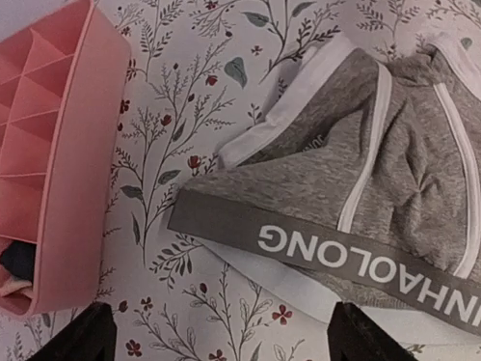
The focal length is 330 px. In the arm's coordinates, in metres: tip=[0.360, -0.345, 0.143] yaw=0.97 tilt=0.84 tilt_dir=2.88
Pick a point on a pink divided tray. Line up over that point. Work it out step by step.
Pink divided tray: at (37, 135)
Where the gripper would land: (291, 289)
Gap right in the image ≈ -0.261 m
Gap up in the image ≈ 0.145 m
Image right, in the arm's axes = (cos(yaw), sin(yaw)) = (cos(0.97), sin(0.97)) = (0.565, 0.825)
Image up, in the arm's axes = (-sin(yaw), cos(yaw)) = (-0.825, 0.565)
Move = gap right * image right + gap up * image up = -0.261 * (0.565, 0.825) + 0.145 * (-0.825, 0.565) = (-0.267, -0.133) m
New position = tip + move = (0.360, -0.345) + (-0.267, -0.133) = (0.093, -0.478) m
Distance to move = sqrt((-0.267)^2 + (-0.133)^2) = 0.298 m
Lined up before the move (within 0.02 m)? 0.298 >= 0.02, so no
